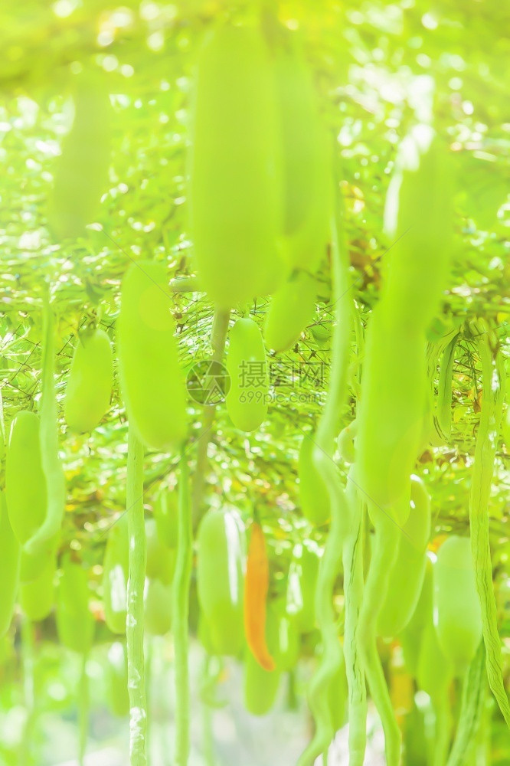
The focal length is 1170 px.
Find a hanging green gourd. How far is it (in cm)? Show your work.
Location: (237, 168)
Edge pixels: (230, 24), (239, 302)
Size in pixels = sqrt((239 - 230)**2 + (302 - 24)**2) = 278 px
Real size ~ 39.4 cm
Distance = focal length * real size / size in pixels = 1170 * 39.4 / 278 = 165.8 cm
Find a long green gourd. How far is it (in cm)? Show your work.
Location: (405, 319)
Edge pixels: (380, 505), (429, 129)
Size in pixels = sqrt((429 - 380)**2 + (505 - 129)**2) = 379 px
Real size ~ 57.3 cm
Distance = focal length * real size / size in pixels = 1170 * 57.3 / 379 = 176.9 cm
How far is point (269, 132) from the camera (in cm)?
166.0
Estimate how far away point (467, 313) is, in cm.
263.7
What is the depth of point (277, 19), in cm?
170.9
